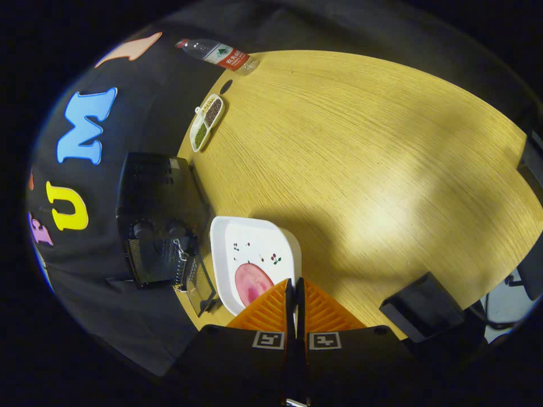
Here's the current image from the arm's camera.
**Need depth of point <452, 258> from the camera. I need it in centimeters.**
7.3

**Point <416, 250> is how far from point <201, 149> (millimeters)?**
477

